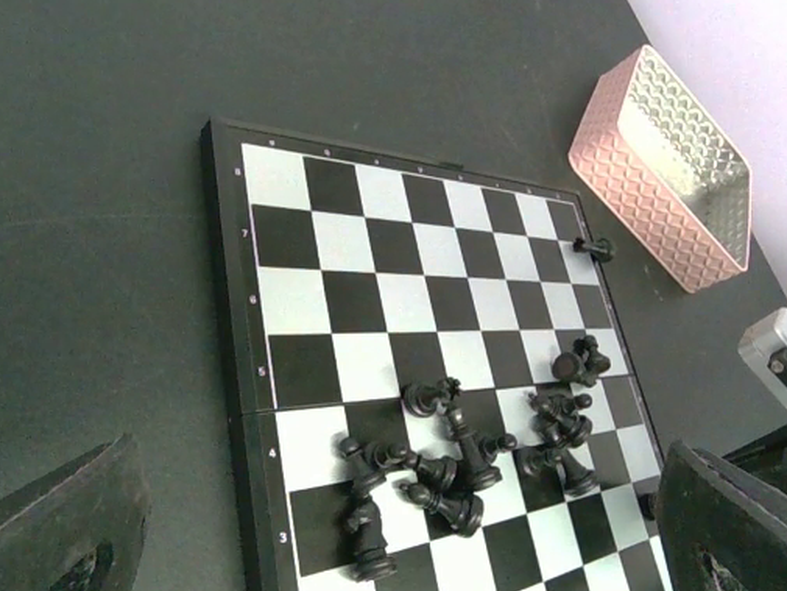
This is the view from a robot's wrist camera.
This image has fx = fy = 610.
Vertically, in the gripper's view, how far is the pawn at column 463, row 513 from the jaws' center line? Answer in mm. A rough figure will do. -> down by 138 millimeters
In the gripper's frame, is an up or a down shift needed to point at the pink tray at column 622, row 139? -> down
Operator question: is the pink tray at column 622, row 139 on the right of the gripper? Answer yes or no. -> yes
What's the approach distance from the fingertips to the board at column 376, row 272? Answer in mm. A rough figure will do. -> 207 millimeters
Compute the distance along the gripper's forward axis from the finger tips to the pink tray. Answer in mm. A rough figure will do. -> 390 millimeters
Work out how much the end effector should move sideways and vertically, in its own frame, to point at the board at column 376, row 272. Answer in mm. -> left by 16 millimeters / down by 63 millimeters
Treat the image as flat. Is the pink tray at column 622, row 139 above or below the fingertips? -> above
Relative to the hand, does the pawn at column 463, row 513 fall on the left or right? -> right
